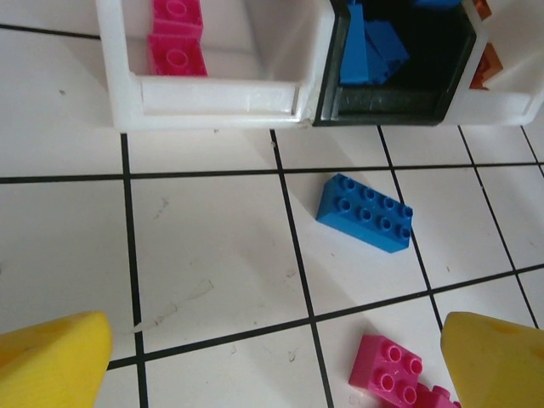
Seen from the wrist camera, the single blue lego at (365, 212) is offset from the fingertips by 6.1cm right.
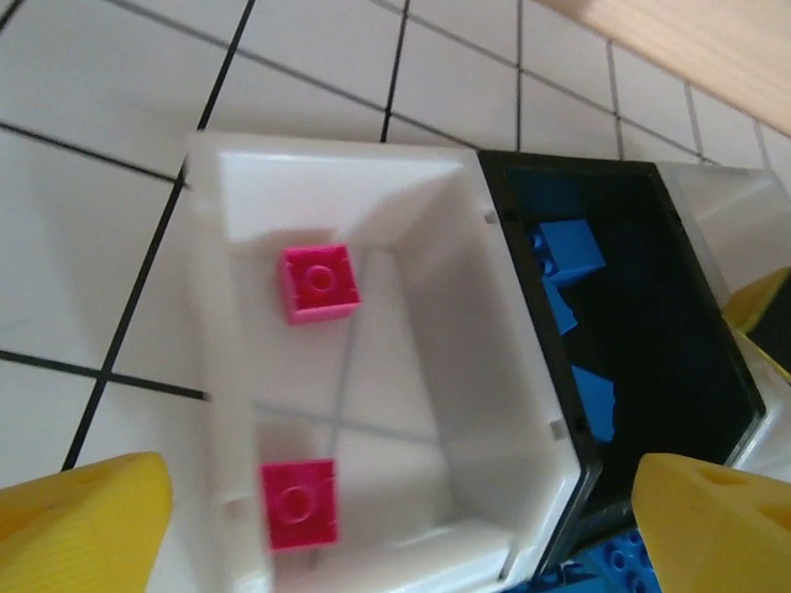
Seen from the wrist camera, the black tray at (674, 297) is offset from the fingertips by 14.5cm right.
